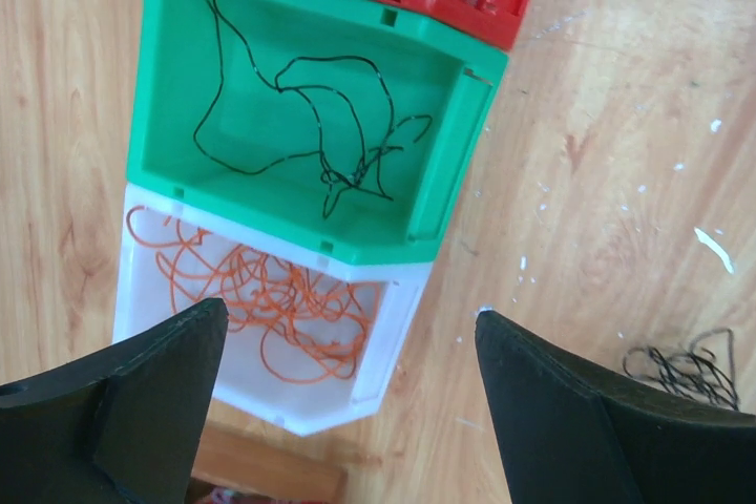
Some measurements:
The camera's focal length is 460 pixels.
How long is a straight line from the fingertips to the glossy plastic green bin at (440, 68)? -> around 0.182 metres
